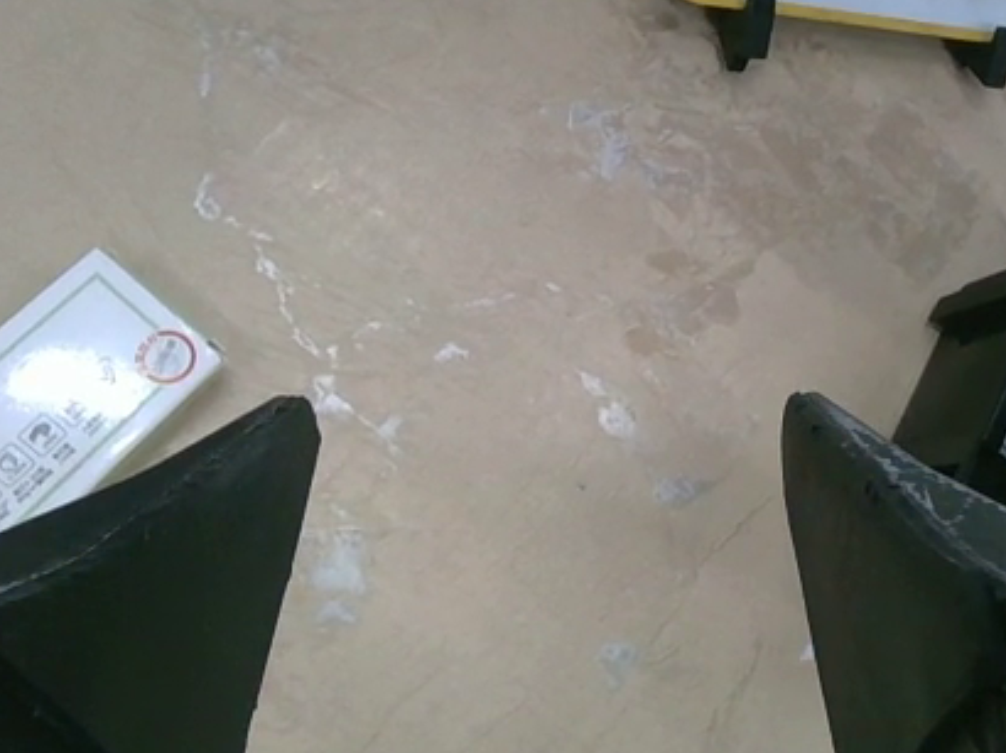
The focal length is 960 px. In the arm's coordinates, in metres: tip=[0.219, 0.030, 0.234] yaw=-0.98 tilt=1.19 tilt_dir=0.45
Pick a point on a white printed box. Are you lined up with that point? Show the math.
White printed box: pixel (13, 410)
Going straight down, the gripper lands at: (361, 513)
Offset right in the image ≈ -0.111 m
Offset up in the image ≈ 0.025 m
Image right, in the arm's axes = (cos(yaw), sin(yaw)) = (cos(-0.98), sin(-0.98)) = (0.557, -0.830)
Image up, in the arm's axes = (-sin(yaw), cos(yaw)) = (0.830, 0.557)
Move = offset right · image right + offset up · image up = -0.111 · (0.557, -0.830) + 0.025 · (0.830, 0.557) = (-0.041, 0.106) m
Goal = tip + move = (0.219, 0.030) + (-0.041, 0.106) = (0.178, 0.136) m
Distance to move = √((-0.041)² + 0.106²) = 0.114 m
Lined up (within 0.02 m)? 0.114 ≥ 0.02, so no
